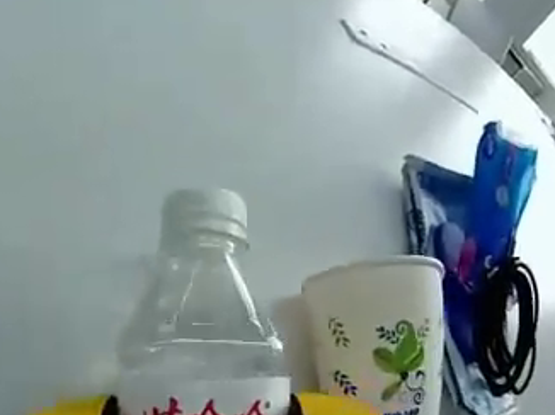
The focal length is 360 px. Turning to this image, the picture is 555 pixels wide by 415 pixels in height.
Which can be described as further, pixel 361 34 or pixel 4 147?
pixel 361 34

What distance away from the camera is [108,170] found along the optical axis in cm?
16.5

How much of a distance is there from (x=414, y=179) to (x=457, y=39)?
864 millimetres

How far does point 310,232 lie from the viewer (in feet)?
0.680

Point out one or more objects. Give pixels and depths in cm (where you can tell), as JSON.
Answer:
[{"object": "coiled black cable", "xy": [504, 325]}, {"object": "clear water bottle", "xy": [194, 395]}, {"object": "paper cup", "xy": [375, 354], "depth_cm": 13.0}]

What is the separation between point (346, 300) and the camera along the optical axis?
0.140 m

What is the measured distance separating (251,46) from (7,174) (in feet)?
0.722

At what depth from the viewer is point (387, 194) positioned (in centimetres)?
26.4

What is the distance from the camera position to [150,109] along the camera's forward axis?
199mm

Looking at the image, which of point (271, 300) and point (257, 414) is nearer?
point (257, 414)

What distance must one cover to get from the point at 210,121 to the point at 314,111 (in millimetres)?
93

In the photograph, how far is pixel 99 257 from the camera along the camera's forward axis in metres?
0.142

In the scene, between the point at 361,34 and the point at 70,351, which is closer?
the point at 70,351

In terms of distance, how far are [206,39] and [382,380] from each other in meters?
0.263

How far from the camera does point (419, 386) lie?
126 millimetres

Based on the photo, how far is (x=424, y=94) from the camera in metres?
0.429

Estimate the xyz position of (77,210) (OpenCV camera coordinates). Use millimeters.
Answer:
(-91, 0, 147)

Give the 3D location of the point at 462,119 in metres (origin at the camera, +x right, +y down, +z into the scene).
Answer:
(0.271, -0.128, 0.462)
